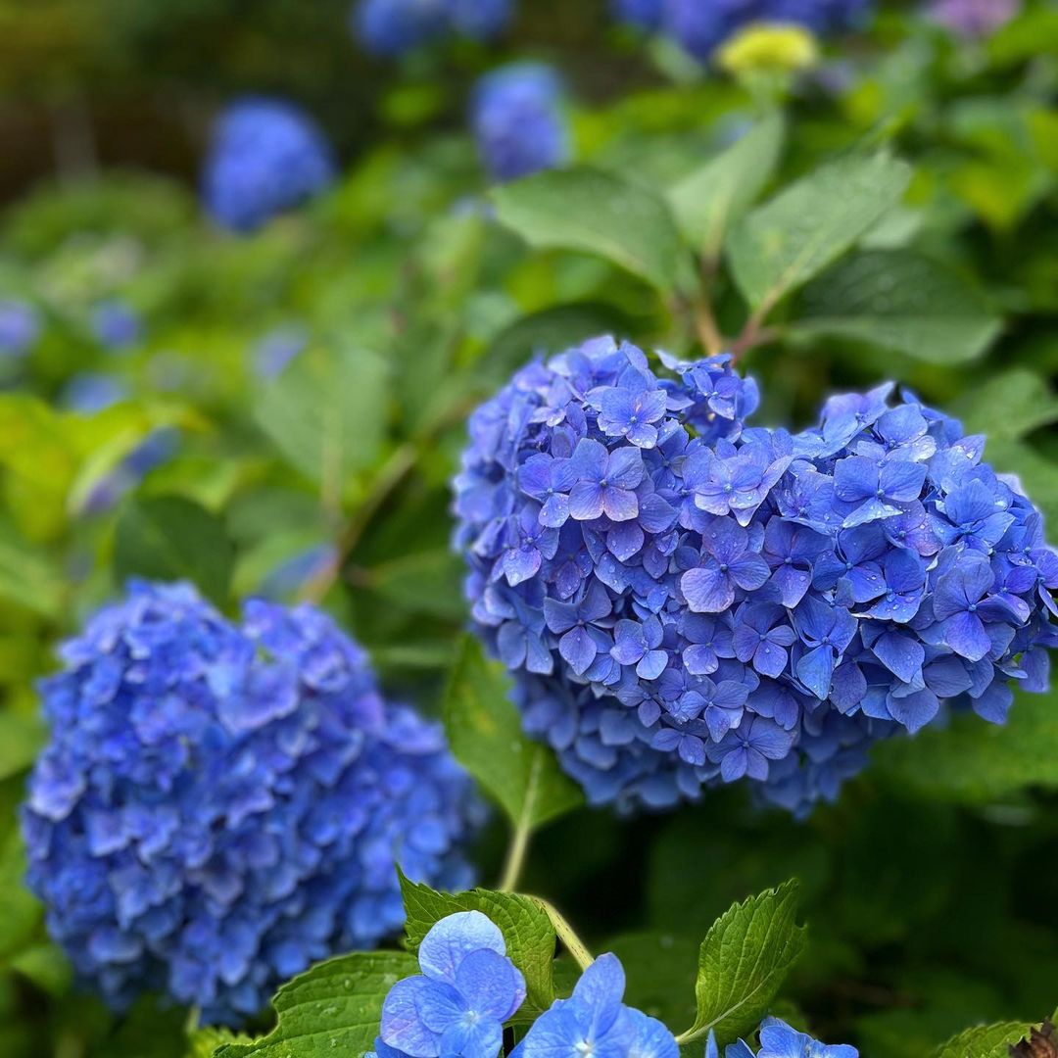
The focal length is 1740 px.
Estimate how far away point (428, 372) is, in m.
0.914
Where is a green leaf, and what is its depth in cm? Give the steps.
Pixel: (899, 307)
Endpoints: (804, 292), (1001, 324)
Apparent span = sqrt((1001 - 804)^2 + (324 - 292)^2) = 200 px
True span: about 9.0 cm
Depth = focal length * true span / apparent span = 1740 * 9.0 / 200 = 78.3 cm
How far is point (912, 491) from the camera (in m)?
0.606
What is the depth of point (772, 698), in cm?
62.7
